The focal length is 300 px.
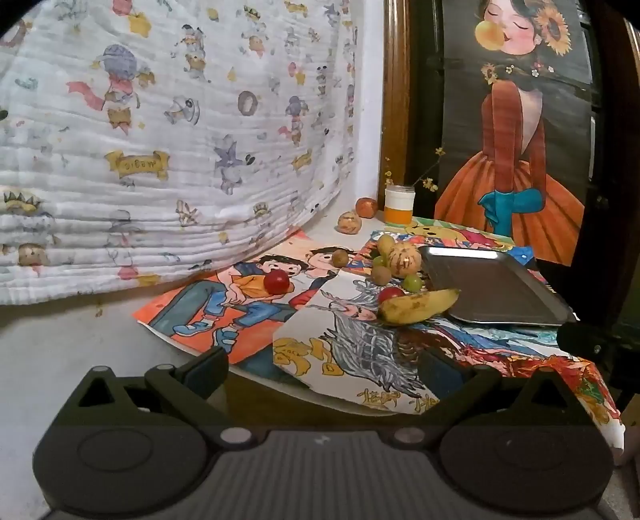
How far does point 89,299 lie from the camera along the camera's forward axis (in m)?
0.220

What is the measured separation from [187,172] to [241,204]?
0.099 m

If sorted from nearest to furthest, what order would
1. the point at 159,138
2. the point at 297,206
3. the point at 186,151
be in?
the point at 159,138
the point at 186,151
the point at 297,206

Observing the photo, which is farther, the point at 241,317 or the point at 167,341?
the point at 241,317

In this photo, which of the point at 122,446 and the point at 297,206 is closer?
the point at 122,446

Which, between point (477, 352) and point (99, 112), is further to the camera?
point (477, 352)

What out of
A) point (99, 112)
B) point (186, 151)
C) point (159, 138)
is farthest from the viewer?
point (186, 151)

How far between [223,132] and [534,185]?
3.353 ft

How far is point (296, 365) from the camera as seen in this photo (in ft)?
0.738

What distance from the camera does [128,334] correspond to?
0.849 feet

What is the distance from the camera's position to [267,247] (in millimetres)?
469

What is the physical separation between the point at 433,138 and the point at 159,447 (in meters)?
1.114

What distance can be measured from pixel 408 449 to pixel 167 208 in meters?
0.298

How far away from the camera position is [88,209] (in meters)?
0.190

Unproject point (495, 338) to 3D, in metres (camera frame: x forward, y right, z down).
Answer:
(0.287, 0.195, 0.071)

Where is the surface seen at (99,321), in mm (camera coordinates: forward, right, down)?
(231, -221, 45)

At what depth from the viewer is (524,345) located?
10.57 inches

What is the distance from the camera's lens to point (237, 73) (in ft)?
0.955

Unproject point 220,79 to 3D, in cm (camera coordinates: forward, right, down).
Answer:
(27.3, -11.8, -22.7)

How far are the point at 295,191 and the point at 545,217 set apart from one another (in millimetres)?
923

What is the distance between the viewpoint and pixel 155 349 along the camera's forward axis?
265mm

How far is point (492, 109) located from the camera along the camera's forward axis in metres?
0.793

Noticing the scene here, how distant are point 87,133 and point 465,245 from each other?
65.3 cm
